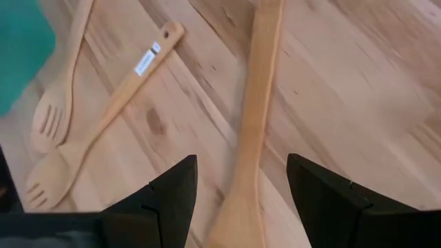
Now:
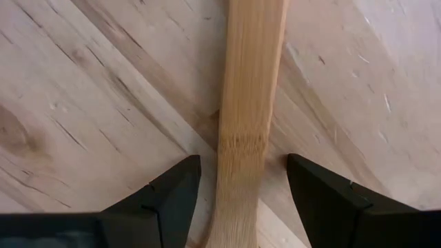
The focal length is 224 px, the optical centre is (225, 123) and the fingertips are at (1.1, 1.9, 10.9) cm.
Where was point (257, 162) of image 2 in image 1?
[256, 140]
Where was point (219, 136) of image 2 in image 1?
[241, 127]
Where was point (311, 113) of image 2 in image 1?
[291, 121]
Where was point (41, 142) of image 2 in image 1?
[164, 128]
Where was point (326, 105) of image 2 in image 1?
[299, 116]
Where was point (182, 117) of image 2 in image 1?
[225, 119]
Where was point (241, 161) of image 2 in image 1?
[249, 141]
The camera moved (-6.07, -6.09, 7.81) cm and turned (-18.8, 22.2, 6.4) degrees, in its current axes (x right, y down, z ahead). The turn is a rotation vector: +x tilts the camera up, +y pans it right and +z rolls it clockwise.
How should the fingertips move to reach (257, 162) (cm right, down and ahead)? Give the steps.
Match in image 1: (256, 140)
Lens distortion: small
Corrected for the turn = (256, 140) rotated by (18.8, -22.2, -6.4) degrees = (164, 65)
Parallax in y = 65 - 162 = -97 px
Pixels from centre = 65 - 123 = -58 px
Depth = (focal length · move down - pixels from centre · move ahead) / parallax = (224 · (-6.09) - (-58) · 7.81) / (-97) = (-1364.16 - (-452.98)) / (-97) = -911.18 / (-97) = 9.4 cm
Right of the camera = (x - centre x) · depth / focal length = (257 - 225) · 9.4 / 224 = 1.3 cm
Down from the camera = (y - centre y) · depth / focal length = (162 - 123) · 9.4 / 224 = 1.6 cm
From the fingertips = (right, down, depth) - fingertips = (1.3, 1.6, 9.4) - (1.1, 1.9, 10.9) = (0.2, -0.3, -1.5) cm
Between the fingers? yes
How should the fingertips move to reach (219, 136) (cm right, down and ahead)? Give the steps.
Match in image 1: (241, 127)
Lens distortion: small
Corrected for the turn = (241, 127) rotated by (18.8, -22.2, -6.4) degrees = (145, 52)
Parallax in y = 52 - 136 = -84 px
Pixels from centre = 52 - 123 = -71 px
Depth = (focal length · move down - pixels from centre · move ahead) / parallax = (224 · (-6.09) - (-71) · 7.81) / (-84) = (-1364.16 - (-554.51)) / (-84) = -809.65 / (-84) = 9.6 cm
Right of the camera = (x - centre x) · depth / focal length = (219 - 225) · 9.6 / 224 = -0.3 cm
Down from the camera = (y - centre y) · depth / focal length = (136 - 123) · 9.6 / 224 = 0.6 cm
From the fingertips = (right, down, depth) - fingertips = (-0.3, 0.6, 9.6) - (1.1, 1.9, 10.9) = (-1.4, -1.3, -1.3) cm
Between the fingers? maybe
